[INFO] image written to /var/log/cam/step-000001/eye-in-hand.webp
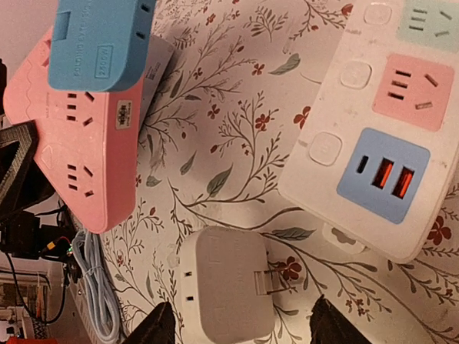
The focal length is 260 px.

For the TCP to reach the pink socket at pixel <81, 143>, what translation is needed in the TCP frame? 89 mm left, then 52 mm up, then 60 mm forward
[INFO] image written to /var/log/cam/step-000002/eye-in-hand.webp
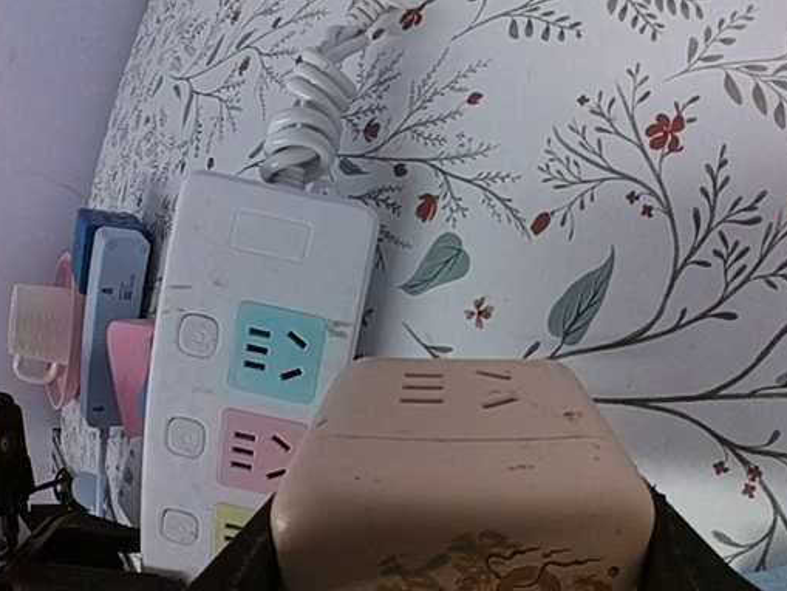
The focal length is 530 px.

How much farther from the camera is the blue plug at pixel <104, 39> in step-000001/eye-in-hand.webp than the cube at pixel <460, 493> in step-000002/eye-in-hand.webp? 24 mm
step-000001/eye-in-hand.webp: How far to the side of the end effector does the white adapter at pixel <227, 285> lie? 7 mm left
